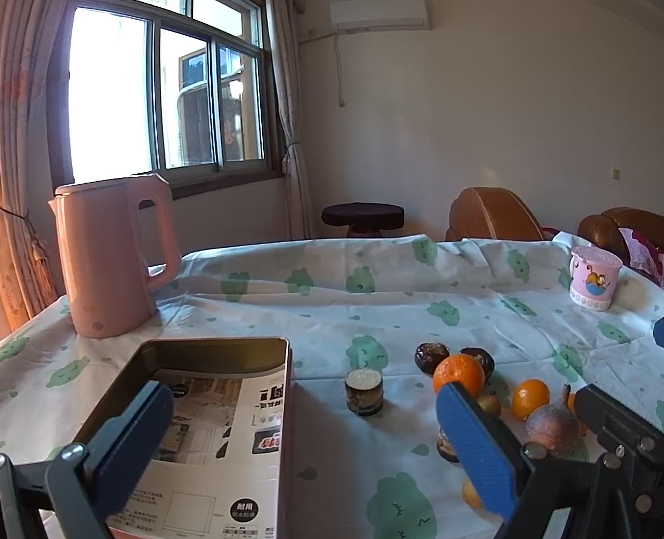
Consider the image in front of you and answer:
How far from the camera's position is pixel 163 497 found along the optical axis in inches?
5.95

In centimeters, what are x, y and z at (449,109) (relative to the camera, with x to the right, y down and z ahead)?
(95.5, -128.3, 218.9)

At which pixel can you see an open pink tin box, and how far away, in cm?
[209,437], 21.2 cm

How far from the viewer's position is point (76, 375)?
0.27m

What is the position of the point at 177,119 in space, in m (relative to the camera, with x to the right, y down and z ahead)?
(-0.811, -0.839, 1.440)

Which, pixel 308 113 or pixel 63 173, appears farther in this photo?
pixel 308 113

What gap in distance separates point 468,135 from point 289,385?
8.403ft

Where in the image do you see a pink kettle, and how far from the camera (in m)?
[113, 261], 0.351 m

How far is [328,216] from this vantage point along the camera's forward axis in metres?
2.19

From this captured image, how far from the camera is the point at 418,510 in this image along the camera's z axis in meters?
0.15

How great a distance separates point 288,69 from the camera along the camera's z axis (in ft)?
6.72

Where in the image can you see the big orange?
[458, 373]

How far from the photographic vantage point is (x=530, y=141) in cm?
206.1

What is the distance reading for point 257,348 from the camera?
10.98 inches

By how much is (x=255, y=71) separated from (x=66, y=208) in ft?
7.33

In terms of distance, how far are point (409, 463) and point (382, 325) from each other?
7.90 inches

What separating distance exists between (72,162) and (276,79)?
5.559 ft

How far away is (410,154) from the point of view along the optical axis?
2401mm

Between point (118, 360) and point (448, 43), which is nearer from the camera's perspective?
point (118, 360)

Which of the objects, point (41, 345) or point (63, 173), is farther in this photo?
point (63, 173)
